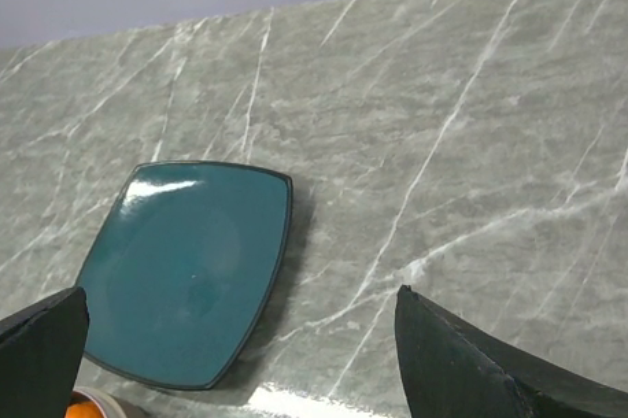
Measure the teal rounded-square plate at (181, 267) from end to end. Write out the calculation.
Real size ≈ 18.5 cm
Opposite edges: (137, 378), (223, 163)
Apparent size = √((223 − 137)² + (378 − 163)²) = 232 px
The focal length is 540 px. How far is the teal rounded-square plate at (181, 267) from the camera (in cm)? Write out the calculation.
Depth = focal length × real size / apparent size = 540 × 18.5 / 232 = 43.1 cm
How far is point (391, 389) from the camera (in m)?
0.329
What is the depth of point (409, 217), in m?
0.377
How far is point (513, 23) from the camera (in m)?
0.413
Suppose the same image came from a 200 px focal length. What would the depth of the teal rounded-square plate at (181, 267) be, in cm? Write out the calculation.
Depth = focal length × real size / apparent size = 200 × 18.5 / 232 = 15.9 cm
